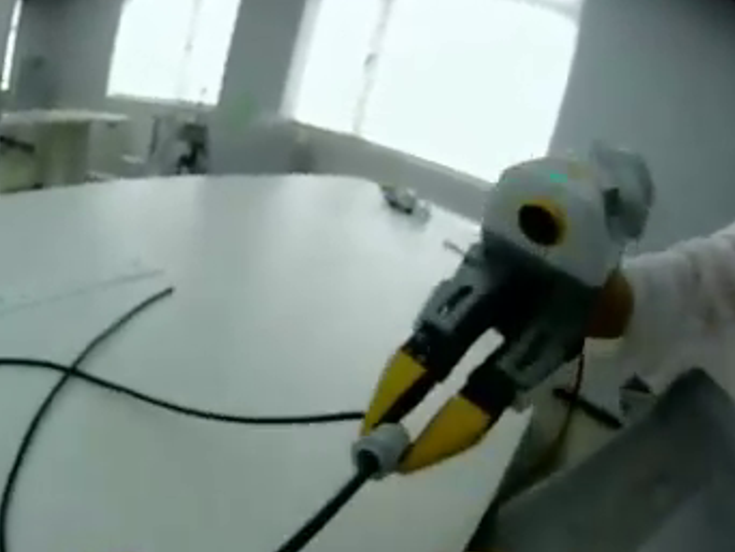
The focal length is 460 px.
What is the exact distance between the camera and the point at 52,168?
2966 millimetres

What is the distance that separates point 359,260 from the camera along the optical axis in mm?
992

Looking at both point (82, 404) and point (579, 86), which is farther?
point (579, 86)

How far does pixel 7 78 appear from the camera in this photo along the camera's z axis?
4.071 meters

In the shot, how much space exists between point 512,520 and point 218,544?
0.249 metres

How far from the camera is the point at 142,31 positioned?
10.850 feet

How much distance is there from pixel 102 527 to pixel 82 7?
539.4 cm

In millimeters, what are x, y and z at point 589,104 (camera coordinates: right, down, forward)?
(1145, -910, 2018)

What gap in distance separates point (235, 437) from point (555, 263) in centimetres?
31.4

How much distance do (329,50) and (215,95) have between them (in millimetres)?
994

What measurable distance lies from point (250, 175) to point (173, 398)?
54.87 inches

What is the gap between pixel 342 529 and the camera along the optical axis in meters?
0.322

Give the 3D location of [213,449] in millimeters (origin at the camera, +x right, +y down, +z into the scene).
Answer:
(-134, 151, 362)

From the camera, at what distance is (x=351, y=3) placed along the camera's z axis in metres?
2.507

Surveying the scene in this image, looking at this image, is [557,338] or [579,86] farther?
[579,86]

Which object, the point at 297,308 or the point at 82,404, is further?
the point at 297,308

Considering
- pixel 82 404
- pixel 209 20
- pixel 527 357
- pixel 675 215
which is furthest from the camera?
pixel 209 20

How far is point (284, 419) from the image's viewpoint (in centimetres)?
43.4

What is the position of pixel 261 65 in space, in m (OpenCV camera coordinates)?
(-0.667, -1.481, 2.857)

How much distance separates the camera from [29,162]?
3937mm

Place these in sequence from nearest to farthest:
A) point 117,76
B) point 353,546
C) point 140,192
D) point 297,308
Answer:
point 353,546, point 297,308, point 140,192, point 117,76

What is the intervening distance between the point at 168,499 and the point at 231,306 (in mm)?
361

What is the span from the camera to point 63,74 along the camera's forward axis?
3914 millimetres
